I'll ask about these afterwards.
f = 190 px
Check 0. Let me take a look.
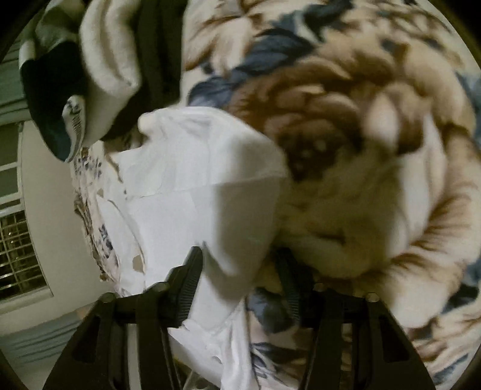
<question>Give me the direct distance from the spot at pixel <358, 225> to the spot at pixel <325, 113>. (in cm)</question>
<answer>about 6.5 centimeters</answer>
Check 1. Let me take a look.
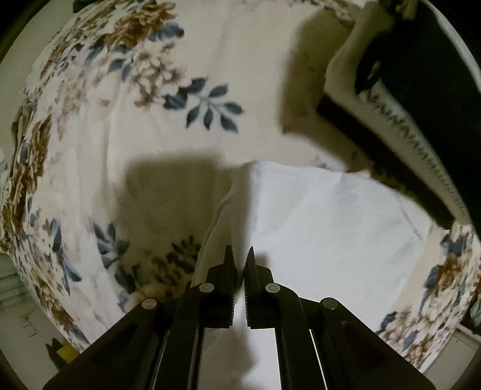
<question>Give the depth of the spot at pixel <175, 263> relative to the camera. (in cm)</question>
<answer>about 17.9 centimeters</answer>
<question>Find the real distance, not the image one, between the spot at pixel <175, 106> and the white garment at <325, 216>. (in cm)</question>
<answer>about 19.1 centimeters</answer>
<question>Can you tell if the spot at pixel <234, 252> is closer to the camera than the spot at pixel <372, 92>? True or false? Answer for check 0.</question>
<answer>false</answer>
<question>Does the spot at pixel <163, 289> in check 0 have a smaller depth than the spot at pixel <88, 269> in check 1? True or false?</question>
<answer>true</answer>
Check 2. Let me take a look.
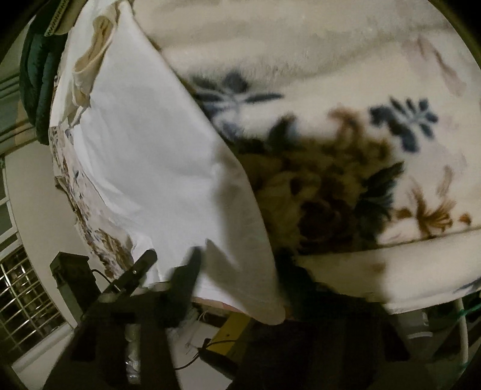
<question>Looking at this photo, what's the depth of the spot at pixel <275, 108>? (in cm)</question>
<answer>about 7.3 centimeters</answer>
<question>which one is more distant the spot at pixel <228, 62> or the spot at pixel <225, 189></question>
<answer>the spot at pixel <225, 189></answer>
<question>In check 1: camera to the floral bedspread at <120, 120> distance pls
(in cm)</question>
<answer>about 17.8 centimeters</answer>
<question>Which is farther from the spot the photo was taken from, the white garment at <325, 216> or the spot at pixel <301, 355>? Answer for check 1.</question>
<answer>the white garment at <325, 216></answer>
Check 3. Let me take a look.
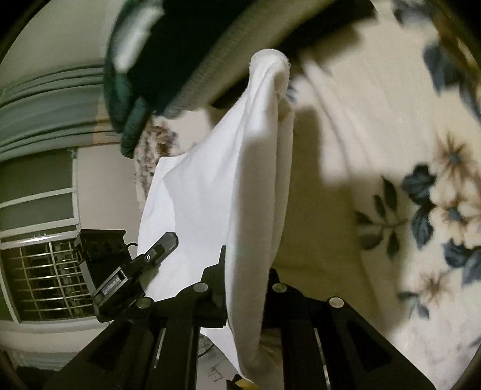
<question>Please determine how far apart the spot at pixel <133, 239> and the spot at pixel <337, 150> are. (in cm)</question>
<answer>about 129.2 centimeters</answer>
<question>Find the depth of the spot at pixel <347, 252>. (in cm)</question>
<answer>about 12.8 centimeters</answer>
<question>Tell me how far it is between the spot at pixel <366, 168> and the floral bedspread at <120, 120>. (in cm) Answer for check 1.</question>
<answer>about 29.6 centimeters</answer>
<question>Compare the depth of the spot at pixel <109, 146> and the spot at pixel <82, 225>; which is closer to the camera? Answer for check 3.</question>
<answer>the spot at pixel <82, 225></answer>
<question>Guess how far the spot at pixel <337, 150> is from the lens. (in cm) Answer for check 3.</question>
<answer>about 13.1 centimeters</answer>
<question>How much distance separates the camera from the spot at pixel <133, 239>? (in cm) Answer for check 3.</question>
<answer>about 110.8 centimeters</answer>
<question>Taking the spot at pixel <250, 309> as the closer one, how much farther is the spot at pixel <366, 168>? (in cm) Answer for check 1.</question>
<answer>about 9.7 centimeters</answer>
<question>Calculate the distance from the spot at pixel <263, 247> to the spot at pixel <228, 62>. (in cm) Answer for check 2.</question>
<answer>about 9.8 centimeters</answer>
